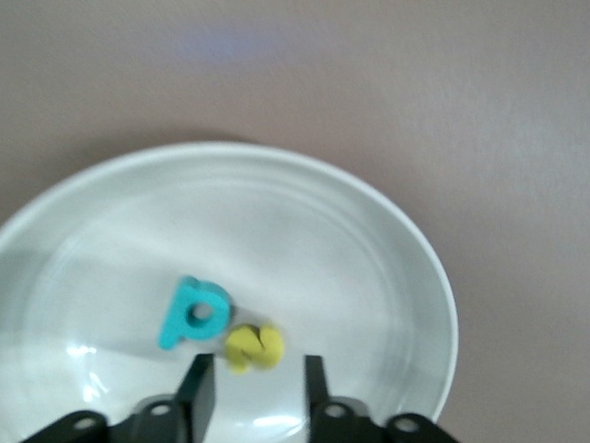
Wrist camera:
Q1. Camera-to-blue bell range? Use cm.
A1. I can't find the blue bell in this picture.

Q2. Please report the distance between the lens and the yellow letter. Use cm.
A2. 17.9 centimetres

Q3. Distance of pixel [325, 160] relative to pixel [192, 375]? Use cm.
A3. 9.5 centimetres

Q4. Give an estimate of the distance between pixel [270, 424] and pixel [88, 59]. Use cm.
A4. 17.8 centimetres

